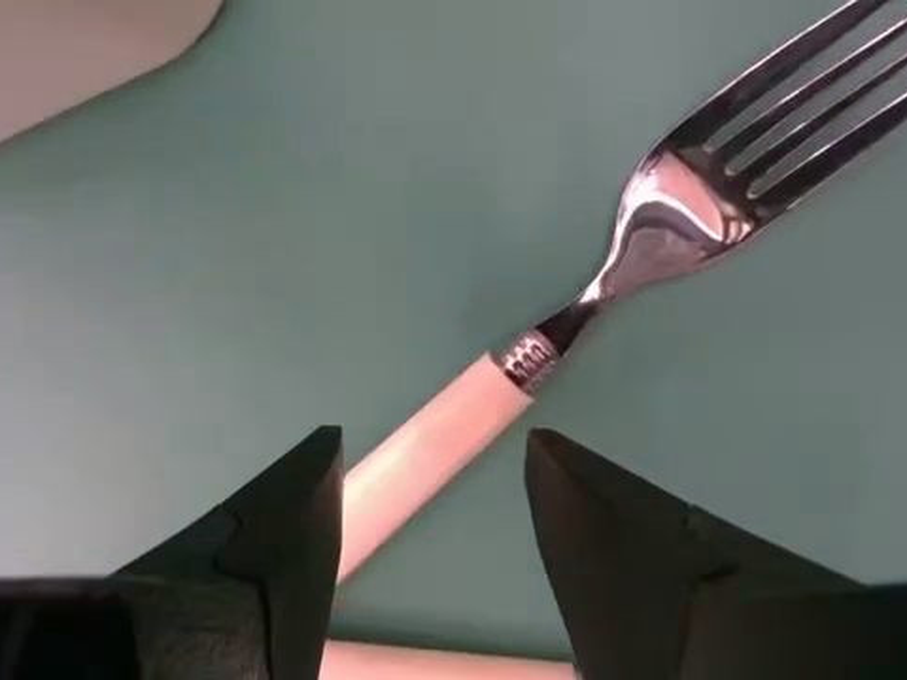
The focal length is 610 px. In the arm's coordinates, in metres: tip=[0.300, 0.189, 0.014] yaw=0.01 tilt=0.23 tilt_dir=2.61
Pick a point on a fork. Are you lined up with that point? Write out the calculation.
Fork: pixel (705, 195)
Going straight down, the gripper lands at: (441, 440)
Gap right in the picture ≈ 0.042 m
Gap up in the picture ≈ 0.045 m
Picture right, in the arm's axes = (cos(yaw), sin(yaw)) = (cos(0.01), sin(0.01)) = (1.000, 0.010)
Picture up, in the arm's axes = (-sin(yaw), cos(yaw)) = (-0.010, 1.000)
Move = gap right × picture right + gap up × picture up = 0.042 × (1.000, 0.010) + 0.045 × (-0.010, 1.000) = (0.042, 0.045) m
Goal = tip + move = (0.300, 0.189) + (0.042, 0.045) = (0.342, 0.234) m
Distance to move = √(0.042² + 0.045²) = 0.062 m
Lined up (within 0.02 m)? 0.062 ≥ 0.02, so no
